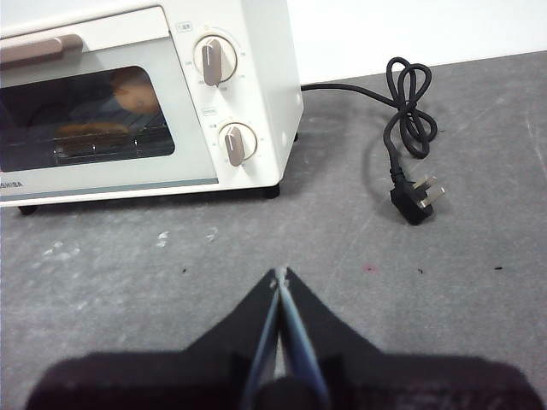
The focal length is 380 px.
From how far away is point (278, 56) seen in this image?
0.407 metres

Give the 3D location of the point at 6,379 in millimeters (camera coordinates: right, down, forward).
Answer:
(-194, 125, 271)

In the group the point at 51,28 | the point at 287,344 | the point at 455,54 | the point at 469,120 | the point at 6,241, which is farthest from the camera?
the point at 455,54

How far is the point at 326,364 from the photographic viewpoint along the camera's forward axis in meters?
0.069

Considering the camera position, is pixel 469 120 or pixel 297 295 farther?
pixel 469 120

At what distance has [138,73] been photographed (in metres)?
0.340

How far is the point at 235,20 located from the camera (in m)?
0.302

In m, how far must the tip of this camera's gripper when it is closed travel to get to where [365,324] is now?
0.146

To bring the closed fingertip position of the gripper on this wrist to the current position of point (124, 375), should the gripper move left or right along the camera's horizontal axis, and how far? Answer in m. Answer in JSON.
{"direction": "left", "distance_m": 0.021}

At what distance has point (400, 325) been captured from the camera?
0.251 metres

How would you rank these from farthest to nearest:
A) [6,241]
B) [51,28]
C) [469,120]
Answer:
[469,120], [6,241], [51,28]

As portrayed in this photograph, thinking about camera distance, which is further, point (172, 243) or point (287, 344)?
point (172, 243)

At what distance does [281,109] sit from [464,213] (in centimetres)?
20.4

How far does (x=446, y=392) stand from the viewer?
53mm

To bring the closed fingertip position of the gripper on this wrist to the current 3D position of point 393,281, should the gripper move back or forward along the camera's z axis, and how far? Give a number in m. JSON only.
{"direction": "forward", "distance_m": 0.151}

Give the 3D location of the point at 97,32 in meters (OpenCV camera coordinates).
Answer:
(-0.153, -0.143, 0.322)

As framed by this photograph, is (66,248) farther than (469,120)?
No

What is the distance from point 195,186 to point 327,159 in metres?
0.165

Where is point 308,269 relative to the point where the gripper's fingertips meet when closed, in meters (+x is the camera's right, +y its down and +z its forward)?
(0.022, 0.027, 0.177)

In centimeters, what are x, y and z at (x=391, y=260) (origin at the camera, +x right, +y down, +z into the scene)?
(8.7, 4.4, 30.3)

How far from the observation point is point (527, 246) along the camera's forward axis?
29.0 cm

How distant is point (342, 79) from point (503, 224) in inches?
19.36

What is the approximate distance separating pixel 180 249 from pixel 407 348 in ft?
0.717

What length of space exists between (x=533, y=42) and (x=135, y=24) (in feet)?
2.116

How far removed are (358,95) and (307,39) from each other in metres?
0.159

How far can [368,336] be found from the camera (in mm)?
248

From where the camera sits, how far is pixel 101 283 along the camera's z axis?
0.344 meters
